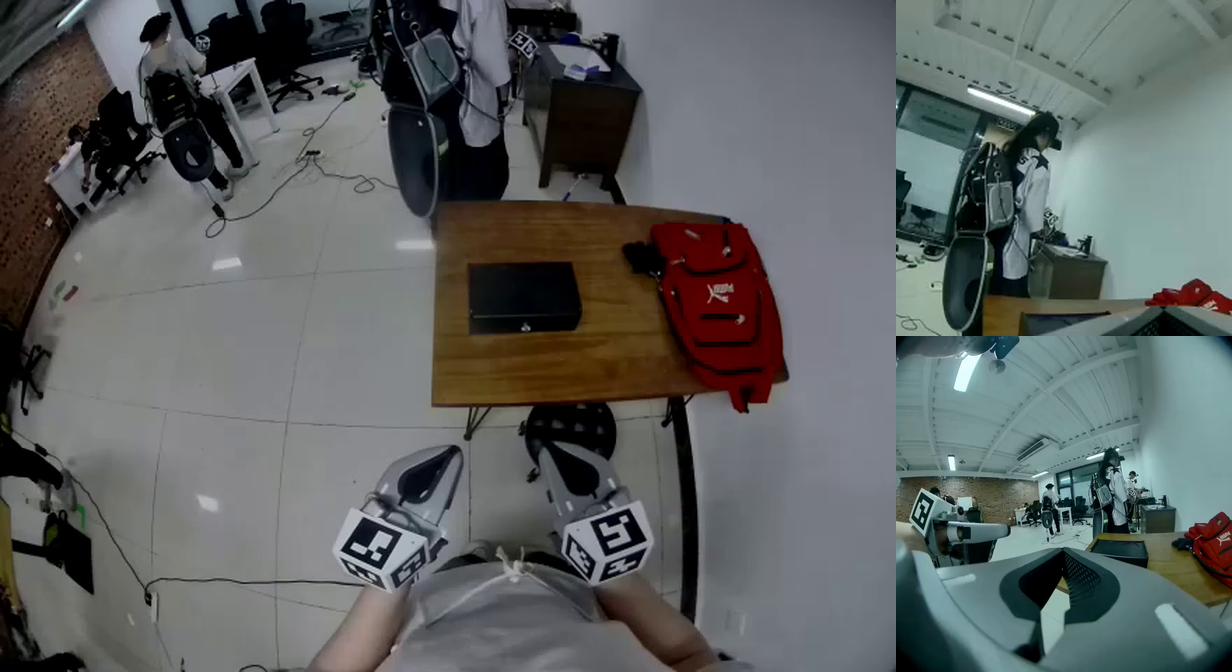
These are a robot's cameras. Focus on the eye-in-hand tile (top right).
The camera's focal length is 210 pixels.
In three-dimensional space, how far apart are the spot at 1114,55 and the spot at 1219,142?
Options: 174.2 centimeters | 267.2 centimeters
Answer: 174.2 centimeters
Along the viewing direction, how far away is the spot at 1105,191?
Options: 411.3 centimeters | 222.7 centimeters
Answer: 222.7 centimeters
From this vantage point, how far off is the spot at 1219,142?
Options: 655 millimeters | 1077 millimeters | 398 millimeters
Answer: 1077 millimeters
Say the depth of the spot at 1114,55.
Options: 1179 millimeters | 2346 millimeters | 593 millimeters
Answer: 2346 millimeters
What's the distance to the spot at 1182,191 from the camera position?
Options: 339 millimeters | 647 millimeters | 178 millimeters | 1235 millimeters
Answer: 1235 millimeters
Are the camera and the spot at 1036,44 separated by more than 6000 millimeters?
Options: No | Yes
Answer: No
